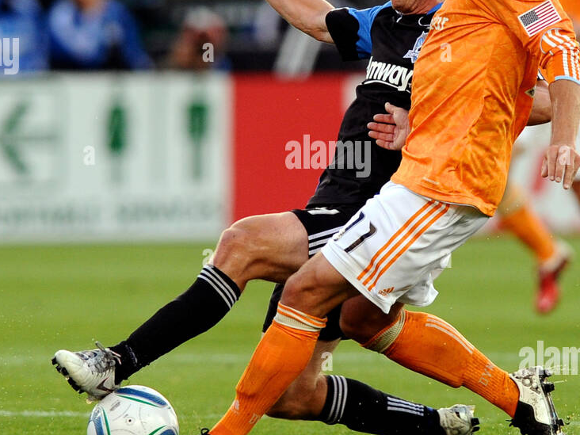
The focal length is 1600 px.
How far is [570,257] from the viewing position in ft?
34.5

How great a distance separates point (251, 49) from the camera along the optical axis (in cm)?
1619

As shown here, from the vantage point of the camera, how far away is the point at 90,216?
14.9m

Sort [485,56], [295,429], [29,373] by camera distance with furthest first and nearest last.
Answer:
[29,373], [295,429], [485,56]

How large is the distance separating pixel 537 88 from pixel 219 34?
33.2ft

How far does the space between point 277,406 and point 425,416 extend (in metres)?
0.58

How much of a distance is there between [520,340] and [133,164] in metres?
6.27

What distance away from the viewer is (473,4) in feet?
18.1

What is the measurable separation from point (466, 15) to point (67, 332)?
4767 millimetres

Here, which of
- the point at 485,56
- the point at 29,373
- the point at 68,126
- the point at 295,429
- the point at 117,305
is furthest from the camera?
the point at 68,126

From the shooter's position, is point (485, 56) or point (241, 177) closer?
point (485, 56)

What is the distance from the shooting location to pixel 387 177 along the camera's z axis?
19.9 ft

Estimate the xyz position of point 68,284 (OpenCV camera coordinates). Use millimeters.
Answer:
(-1673, 509, 12130)

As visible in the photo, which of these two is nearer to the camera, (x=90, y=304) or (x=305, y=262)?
(x=305, y=262)

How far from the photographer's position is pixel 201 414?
7084mm

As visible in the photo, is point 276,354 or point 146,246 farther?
point 146,246

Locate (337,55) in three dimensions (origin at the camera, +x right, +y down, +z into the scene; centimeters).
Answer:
(48, -165, 1619)

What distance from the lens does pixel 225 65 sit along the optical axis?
15921 mm

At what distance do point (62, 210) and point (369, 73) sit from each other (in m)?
9.06

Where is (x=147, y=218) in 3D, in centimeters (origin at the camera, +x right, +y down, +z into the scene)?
(-132, 1, 1488)

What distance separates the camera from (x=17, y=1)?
1600 centimetres

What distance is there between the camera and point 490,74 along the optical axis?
551 centimetres

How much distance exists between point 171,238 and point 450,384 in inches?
361
